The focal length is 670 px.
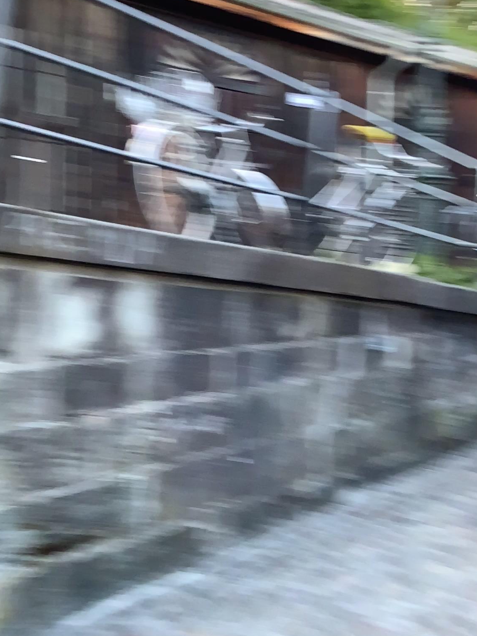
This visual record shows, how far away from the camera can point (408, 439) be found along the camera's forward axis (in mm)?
4452

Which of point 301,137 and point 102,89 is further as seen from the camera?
point 301,137

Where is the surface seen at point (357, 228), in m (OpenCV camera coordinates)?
(0.83, -0.62, 4.59)

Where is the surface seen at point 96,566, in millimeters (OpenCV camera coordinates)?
(-580, 1012, 2832)

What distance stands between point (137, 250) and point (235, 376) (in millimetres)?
878

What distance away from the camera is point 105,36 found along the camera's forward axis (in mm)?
3137

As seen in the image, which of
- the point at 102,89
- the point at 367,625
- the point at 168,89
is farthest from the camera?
the point at 168,89

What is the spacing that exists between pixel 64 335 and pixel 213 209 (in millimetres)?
1693

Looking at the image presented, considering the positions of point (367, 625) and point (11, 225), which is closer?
point (11, 225)

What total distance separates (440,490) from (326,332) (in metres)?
1.17

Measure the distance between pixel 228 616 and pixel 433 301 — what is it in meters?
2.47

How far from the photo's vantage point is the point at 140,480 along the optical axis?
296cm

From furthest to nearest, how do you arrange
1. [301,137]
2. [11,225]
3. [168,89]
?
[301,137] > [168,89] > [11,225]

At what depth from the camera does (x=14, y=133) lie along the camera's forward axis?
266cm

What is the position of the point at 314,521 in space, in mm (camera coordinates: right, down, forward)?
(404, 1084, 3640)

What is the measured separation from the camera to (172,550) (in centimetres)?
311

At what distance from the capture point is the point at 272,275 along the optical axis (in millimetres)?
3415

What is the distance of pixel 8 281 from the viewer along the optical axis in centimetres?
248

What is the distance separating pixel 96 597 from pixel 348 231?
2.74 metres

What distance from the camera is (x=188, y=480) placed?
3149 mm

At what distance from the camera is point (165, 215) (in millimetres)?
3797

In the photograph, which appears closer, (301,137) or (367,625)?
(367,625)

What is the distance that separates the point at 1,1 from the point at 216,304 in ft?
5.10
